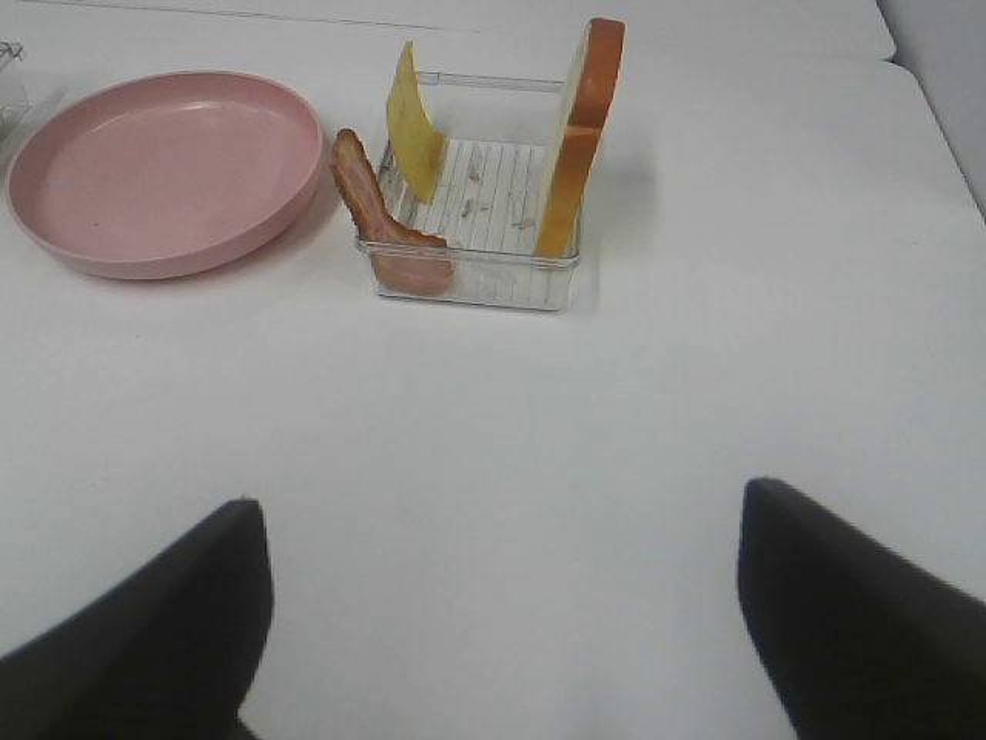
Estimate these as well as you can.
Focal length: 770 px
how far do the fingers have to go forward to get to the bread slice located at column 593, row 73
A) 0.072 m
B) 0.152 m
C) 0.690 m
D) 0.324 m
D)
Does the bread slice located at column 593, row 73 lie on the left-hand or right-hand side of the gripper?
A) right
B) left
A)
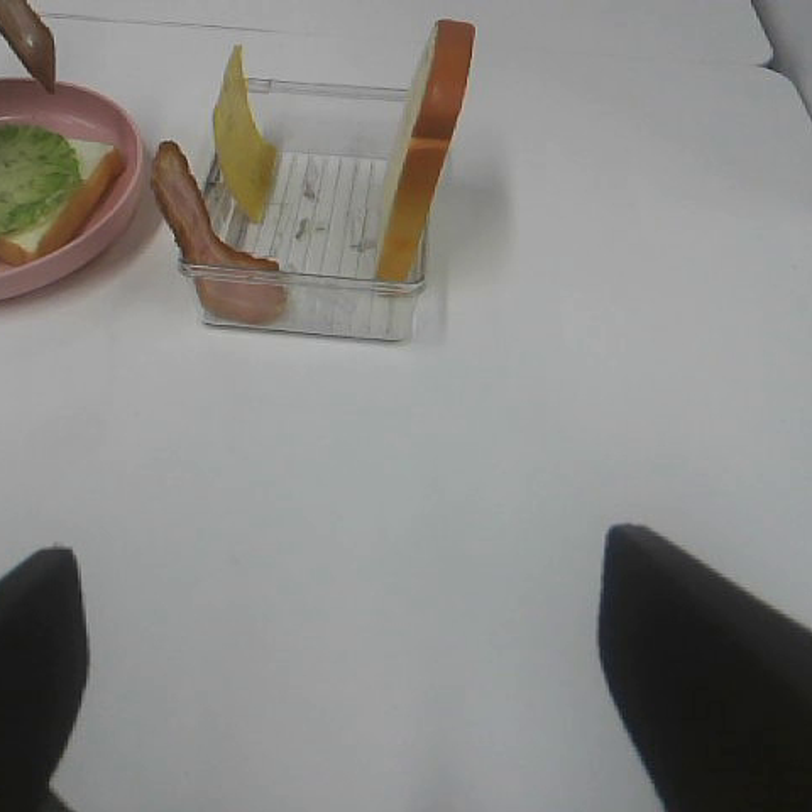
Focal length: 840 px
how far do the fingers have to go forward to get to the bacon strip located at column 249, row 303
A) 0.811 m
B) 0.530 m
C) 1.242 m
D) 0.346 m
D)
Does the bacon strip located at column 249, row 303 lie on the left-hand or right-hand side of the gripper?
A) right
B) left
B)
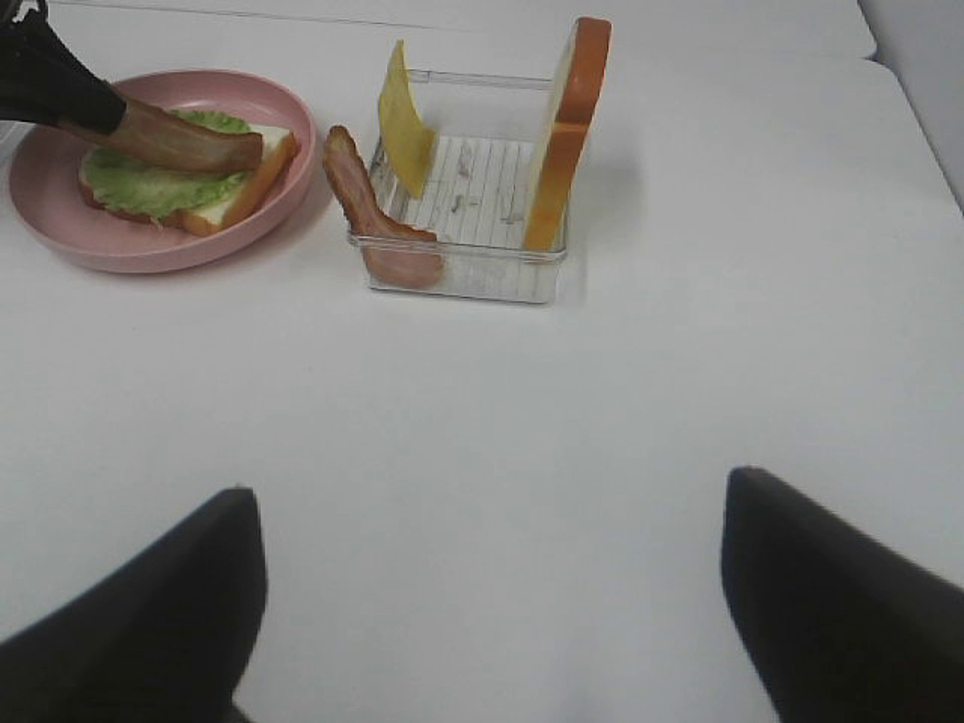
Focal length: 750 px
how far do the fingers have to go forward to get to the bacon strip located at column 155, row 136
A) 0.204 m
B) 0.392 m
B)
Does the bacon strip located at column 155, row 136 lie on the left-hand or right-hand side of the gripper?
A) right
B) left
B)
